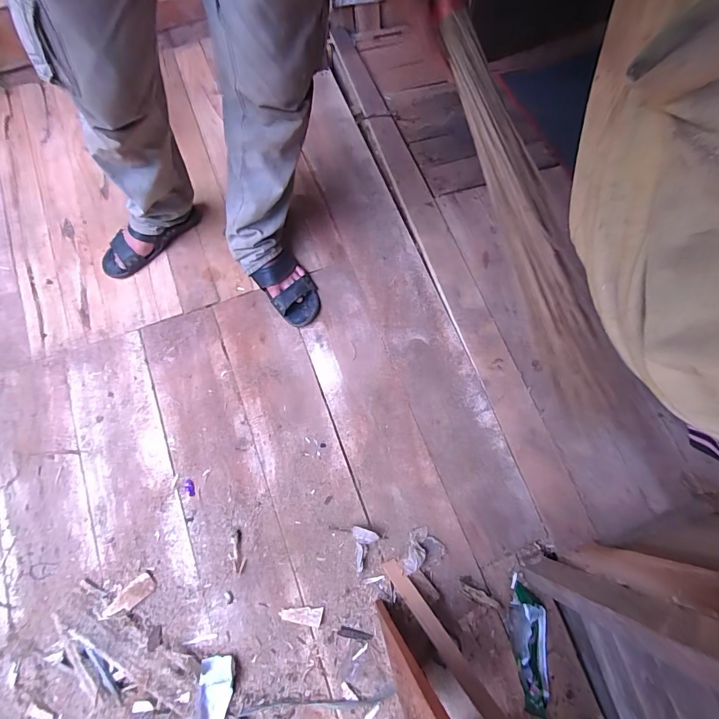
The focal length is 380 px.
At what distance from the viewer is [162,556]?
759mm

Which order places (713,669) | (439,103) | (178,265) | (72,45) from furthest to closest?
(439,103)
(178,265)
(72,45)
(713,669)

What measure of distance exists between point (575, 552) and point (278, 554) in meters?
0.600

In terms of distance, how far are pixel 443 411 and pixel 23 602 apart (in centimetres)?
92.5

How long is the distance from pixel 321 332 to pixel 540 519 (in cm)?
63.6

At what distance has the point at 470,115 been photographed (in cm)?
45.6

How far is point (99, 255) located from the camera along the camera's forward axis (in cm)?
96.7

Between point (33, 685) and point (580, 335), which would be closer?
point (580, 335)

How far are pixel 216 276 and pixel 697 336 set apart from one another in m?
0.953

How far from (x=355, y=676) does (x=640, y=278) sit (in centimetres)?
82.9

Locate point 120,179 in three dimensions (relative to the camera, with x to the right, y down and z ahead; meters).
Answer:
(-0.460, -0.345, 0.751)

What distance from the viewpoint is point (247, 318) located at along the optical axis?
919mm

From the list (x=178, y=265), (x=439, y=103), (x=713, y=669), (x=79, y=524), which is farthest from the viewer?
(x=439, y=103)

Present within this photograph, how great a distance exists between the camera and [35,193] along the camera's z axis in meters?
1.042

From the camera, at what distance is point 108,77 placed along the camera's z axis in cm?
51.2

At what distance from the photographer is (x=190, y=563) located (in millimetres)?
756

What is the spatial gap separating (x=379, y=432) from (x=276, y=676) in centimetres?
49.9

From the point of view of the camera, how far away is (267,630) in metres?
0.722

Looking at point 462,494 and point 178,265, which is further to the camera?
point 178,265

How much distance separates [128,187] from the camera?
766mm

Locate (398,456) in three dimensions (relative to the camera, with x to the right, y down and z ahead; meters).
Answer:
(0.086, 0.215, 0.815)

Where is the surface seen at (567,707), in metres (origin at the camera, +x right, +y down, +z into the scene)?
(0.396, 0.662, 0.684)

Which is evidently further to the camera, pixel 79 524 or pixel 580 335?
pixel 79 524
